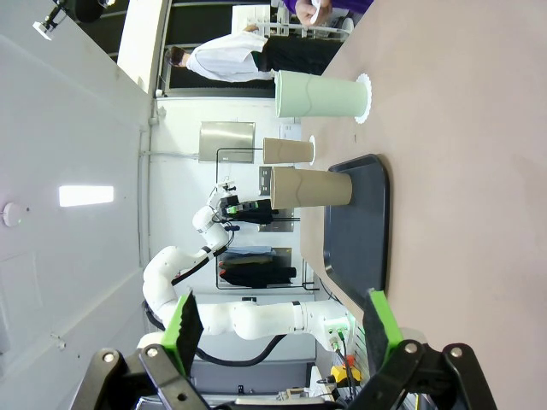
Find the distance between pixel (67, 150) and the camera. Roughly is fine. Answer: 2.1 m
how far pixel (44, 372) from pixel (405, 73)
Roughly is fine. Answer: 2.6 m
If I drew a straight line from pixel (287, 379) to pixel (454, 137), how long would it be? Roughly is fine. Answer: 5.1 m
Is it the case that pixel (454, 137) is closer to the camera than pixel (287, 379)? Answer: Yes
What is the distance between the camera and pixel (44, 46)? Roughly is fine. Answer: 1.5 m
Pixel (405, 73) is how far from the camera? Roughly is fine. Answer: 0.4 m
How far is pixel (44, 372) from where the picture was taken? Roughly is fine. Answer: 1.6 m
